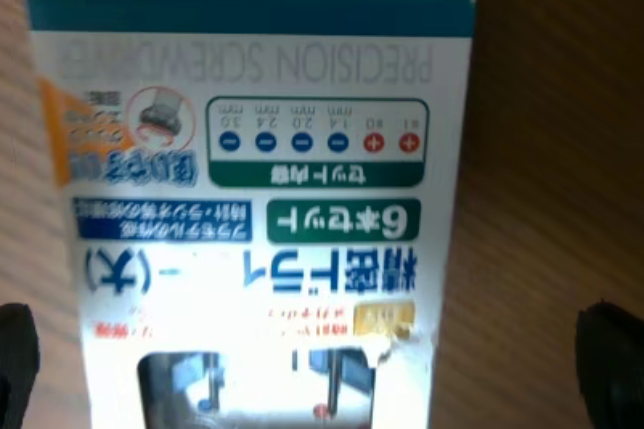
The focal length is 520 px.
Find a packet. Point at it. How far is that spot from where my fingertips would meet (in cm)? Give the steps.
Where the fingertips would meet: pixel (317, 328), depth: about 9.5 cm
Packet: pixel (252, 108), depth: about 9.1 cm
Forward = object depth - fingertip depth = 9.1 - 9.5 = -0.4 cm
Right of the fingertips: about -1.1 cm
Down from the fingertips: about -4.0 cm
Straight-line distance = sqrt(forward^2 + right^2 + down^2) = sqrt((-0.4)^2 + (-1.1)^2 + (-4.0)^2) = 4.2 cm
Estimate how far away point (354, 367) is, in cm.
11.3
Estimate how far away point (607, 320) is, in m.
0.08
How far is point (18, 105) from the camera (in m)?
0.12
